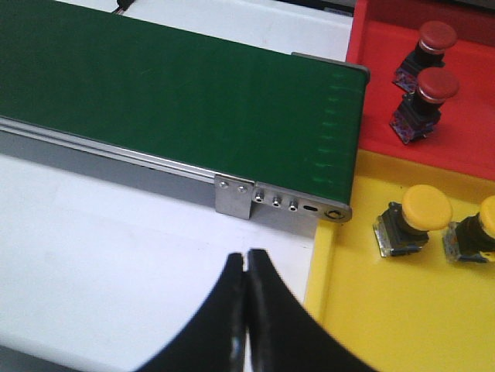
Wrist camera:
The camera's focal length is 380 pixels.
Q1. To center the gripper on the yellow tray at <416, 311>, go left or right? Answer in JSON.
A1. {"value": "right"}

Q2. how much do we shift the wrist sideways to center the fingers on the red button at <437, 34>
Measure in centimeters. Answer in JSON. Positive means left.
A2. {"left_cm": -18.7}

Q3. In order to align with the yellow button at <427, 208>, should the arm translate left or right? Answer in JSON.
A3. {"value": "right"}

